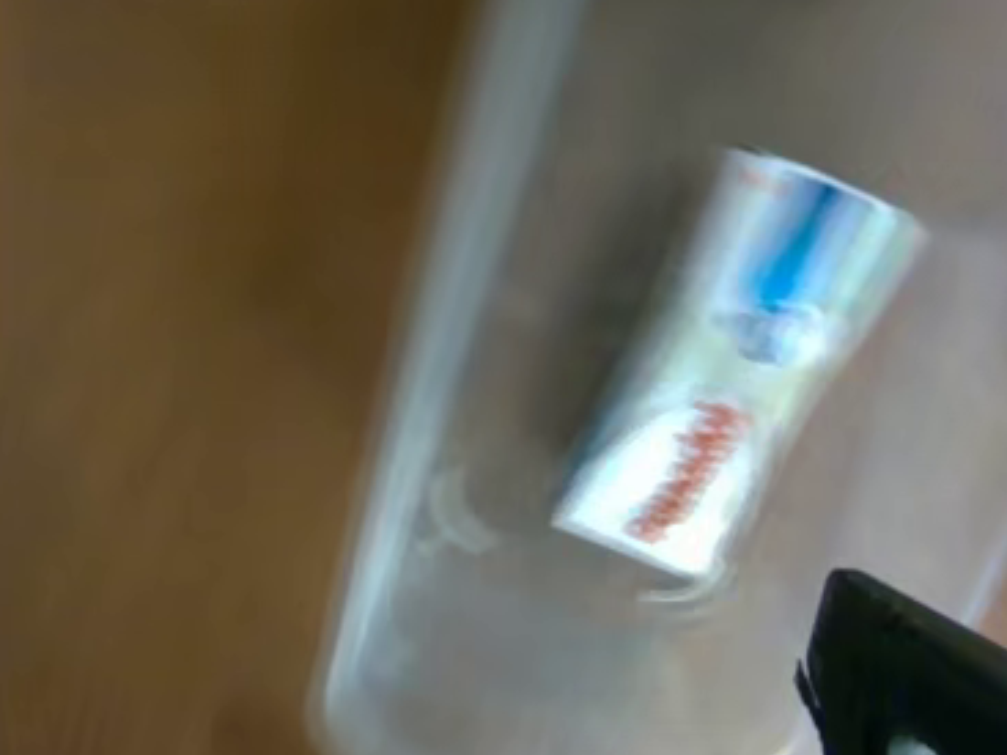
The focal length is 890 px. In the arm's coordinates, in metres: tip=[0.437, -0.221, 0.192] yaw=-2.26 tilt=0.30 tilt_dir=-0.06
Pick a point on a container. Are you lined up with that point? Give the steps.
Container: at (1005, 72)
Spot straight below the gripper: (501, 283)
Gap right in the image ≈ 0.141 m
Gap up in the image ≈ 0.066 m
Image right, in the arm's axes = (cos(yaw), sin(yaw)) = (cos(-2.26), sin(-2.26)) = (-0.636, -0.772)
Image up, in the arm's axes = (-sin(yaw), cos(yaw)) = (0.772, -0.636)
Move = gap right × image right + gap up × image up = 0.141 × (-0.636, -0.772) + 0.066 × (0.772, -0.636) = (-0.039, -0.151) m
Goal = tip + move = (0.437, -0.221) + (-0.039, -0.151) = (0.398, -0.372) m
Length of the move = √((-0.039)² + (-0.151)²) = 0.156 m
Lined up (within 0.02 m)? 0.156 ≥ 0.02, so no
